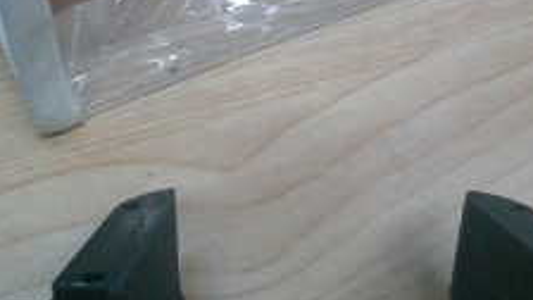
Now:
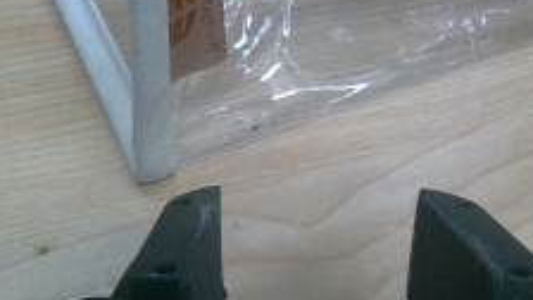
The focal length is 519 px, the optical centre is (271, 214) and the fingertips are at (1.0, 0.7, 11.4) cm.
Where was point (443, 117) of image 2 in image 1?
[385, 47]
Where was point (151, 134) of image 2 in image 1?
[39, 74]
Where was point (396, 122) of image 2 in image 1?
[331, 55]
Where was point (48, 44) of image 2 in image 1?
out of view
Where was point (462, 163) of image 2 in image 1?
[406, 94]
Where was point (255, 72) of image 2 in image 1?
[168, 8]
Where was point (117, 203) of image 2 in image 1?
[20, 157]
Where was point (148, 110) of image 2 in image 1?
[27, 43]
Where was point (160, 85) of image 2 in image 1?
[37, 13]
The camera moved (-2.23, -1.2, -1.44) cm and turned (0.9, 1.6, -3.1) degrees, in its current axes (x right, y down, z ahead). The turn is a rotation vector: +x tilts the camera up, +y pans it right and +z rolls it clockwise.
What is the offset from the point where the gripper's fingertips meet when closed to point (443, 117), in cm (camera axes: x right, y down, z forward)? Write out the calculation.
Same point in image 1: (385, 47)
Lens distortion: small
With the camera's turn undone = (385, 47) rotated by (-0.9, -1.6, 3.1) degrees = (378, 63)
Disparity in x = 378 - 443 = -65 px
Pixels from centre = 378 - 271 = 107 px
Depth = (focal length · move right - pixels from centre · move ahead) / disparity = (519 · (-2.23) - 107 · (-1.44)) / (-65) = (-1157.37 - (-154.08)) / (-65) = -1003.29 / (-65) = 15.4 cm
Right of the camera = (x - centre x) · depth / focal length = (443 - 271) · 15.4 / 519 = 5.1 cm
Down from the camera = (y - centre y) · depth / focal length = (117 - 214) · 15.4 / 519 = -2.9 cm
Offset = (right, down, depth) - fingertips = (5.1, -2.9, 15.4) - (1.0, 0.7, 11.4) = (4.1, -3.6, 4.0) cm
Would the fingertips close on that exact spot? no
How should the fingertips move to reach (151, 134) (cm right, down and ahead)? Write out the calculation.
Same point in image 1: (39, 74)
Lens distortion: small
With the camera's turn undone = (39, 74) rotated by (-0.9, -1.6, 3.1) degrees = (30, 68)
Disparity in x = 30 - 151 = -121 px
Pixels from centre = 30 - 271 = -241 px
Depth = (focal length · move right - pixels from centre · move ahead) / disparity = (519 · (-2.23) - (-241) · (-1.44)) / (-121) = (-1157.37 - 347.04) / (-121) = -1504.41 / (-121) = 12.4 cm
Right of the camera = (x - centre x) · depth / focal length = (151 - 271) · 12.4 / 519 = -2.9 cm
Down from the camera = (y - centre y) · depth / focal length = (134 - 214) · 12.4 / 519 = -1.9 cm
Offset = (right, down, depth) - fingertips = (-2.9, -1.9, 12.4) - (1.0, 0.7, 11.4) = (-3.9, -2.6, 1.0) cm
Would the fingertips close on that exact spot? no
